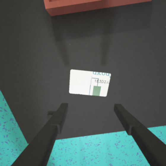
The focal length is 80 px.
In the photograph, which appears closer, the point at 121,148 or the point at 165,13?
the point at 165,13

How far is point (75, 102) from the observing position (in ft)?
0.595

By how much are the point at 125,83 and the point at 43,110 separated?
20.3cm

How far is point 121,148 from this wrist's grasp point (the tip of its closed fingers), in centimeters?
22.9

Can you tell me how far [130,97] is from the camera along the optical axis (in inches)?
7.03

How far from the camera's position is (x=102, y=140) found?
218 mm

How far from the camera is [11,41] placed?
14.4cm

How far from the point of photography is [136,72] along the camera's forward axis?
0.531 ft

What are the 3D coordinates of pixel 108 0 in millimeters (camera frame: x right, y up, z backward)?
(39, 124, -114)

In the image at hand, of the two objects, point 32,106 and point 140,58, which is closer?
point 140,58

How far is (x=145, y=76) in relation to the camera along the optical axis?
0.164 metres

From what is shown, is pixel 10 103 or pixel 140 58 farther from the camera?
pixel 10 103

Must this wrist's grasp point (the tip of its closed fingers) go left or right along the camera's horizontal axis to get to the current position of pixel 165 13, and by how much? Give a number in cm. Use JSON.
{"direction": "right", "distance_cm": 13.2}

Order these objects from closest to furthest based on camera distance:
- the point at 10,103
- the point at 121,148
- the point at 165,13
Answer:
the point at 165,13 < the point at 10,103 < the point at 121,148

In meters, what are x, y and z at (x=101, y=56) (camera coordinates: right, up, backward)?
(0.038, 0.052, -0.152)

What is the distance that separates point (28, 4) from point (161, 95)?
0.320 meters

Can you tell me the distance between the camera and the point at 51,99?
179 millimetres

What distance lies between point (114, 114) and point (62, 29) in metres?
0.219

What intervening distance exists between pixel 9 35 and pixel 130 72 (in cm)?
24.6

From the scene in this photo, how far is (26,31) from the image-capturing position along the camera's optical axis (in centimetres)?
13.9

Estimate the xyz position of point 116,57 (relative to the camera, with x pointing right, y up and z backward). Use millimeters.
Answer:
(67, 50, -153)

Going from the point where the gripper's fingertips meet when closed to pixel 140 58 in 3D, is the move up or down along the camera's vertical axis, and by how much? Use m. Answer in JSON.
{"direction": "up", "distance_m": 0.081}

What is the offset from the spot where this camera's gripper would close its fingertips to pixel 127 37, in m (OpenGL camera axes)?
(0.072, 0.118, -0.039)

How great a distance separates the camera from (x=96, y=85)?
0.554 ft

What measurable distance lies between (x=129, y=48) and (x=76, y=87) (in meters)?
0.132

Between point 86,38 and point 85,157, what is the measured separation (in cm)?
32.8

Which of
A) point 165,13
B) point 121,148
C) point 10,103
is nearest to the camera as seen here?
point 165,13
